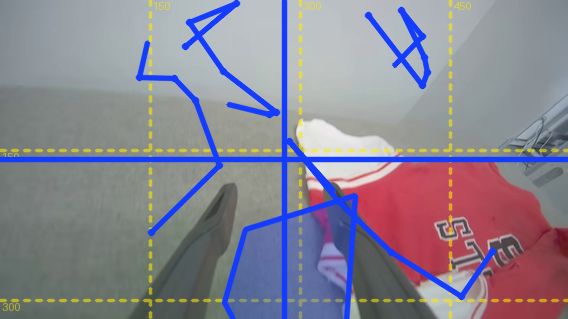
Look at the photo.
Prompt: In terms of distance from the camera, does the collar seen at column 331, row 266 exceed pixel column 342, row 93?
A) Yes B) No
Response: B) No

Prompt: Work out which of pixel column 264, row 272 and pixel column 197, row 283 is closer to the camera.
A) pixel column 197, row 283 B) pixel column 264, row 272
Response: A) pixel column 197, row 283

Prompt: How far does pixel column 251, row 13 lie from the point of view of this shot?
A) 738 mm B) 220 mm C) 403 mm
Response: C) 403 mm

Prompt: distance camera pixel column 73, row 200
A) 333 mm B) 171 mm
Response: B) 171 mm

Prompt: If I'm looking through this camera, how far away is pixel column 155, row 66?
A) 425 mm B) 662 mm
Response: A) 425 mm

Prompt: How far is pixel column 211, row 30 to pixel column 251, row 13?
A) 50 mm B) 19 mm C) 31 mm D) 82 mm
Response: D) 82 mm

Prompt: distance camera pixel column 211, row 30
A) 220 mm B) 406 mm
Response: B) 406 mm

